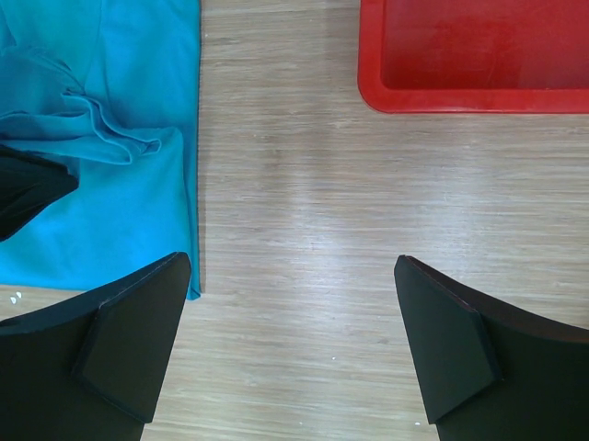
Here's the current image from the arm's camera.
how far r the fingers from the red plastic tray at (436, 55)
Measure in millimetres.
217mm.

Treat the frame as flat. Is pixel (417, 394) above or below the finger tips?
Below.

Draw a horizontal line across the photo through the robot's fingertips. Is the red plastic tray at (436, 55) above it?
Yes.

